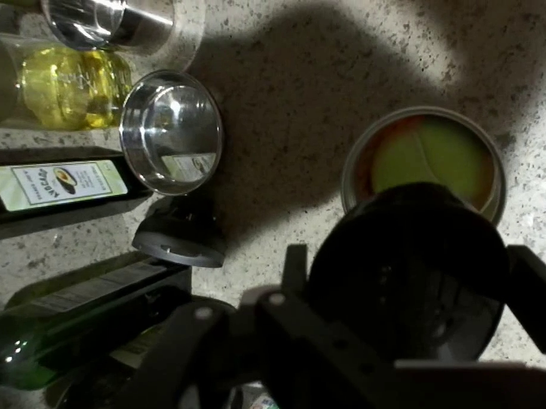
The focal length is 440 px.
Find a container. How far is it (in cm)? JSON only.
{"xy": [423, 111], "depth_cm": 20.2}
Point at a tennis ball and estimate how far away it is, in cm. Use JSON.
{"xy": [435, 154], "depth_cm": 21.5}
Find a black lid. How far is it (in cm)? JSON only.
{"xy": [406, 268], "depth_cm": 15.3}
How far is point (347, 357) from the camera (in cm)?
8.9
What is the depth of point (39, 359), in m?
0.35
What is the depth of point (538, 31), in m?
0.36
